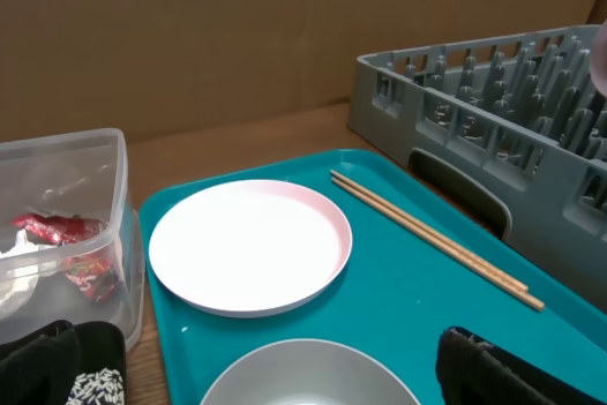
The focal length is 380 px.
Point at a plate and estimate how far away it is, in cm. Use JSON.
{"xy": [249, 252], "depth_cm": 35.6}
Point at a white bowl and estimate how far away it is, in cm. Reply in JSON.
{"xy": [302, 376], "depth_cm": 22.9}
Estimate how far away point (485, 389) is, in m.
0.08
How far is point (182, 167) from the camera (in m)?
0.51
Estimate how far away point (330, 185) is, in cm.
45.0
